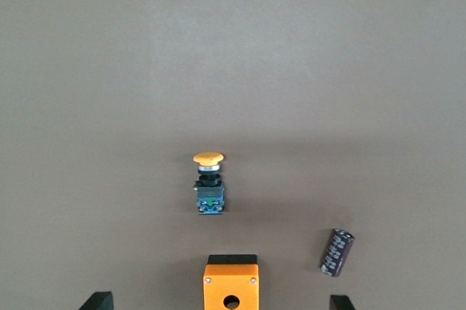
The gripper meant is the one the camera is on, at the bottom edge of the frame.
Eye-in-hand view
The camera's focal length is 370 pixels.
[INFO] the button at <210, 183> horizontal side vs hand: Left
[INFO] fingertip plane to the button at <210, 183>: 31.8 cm
